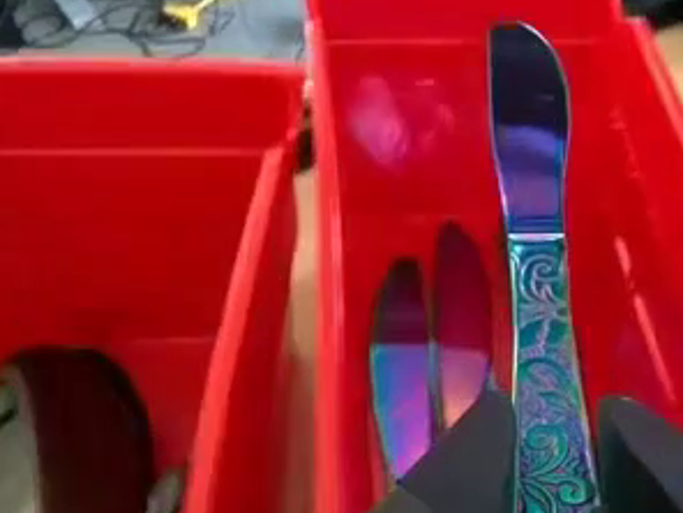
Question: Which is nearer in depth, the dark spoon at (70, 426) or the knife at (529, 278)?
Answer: The knife.

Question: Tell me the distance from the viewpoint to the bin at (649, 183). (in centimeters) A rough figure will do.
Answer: 21 centimeters.

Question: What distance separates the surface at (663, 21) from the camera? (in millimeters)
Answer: 414 millimeters.

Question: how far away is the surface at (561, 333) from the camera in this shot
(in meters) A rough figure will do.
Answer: 0.12 meters.

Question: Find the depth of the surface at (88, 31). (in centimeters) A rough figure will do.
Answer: 224 centimeters.

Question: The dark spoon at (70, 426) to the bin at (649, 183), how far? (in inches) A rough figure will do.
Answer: 7 inches.

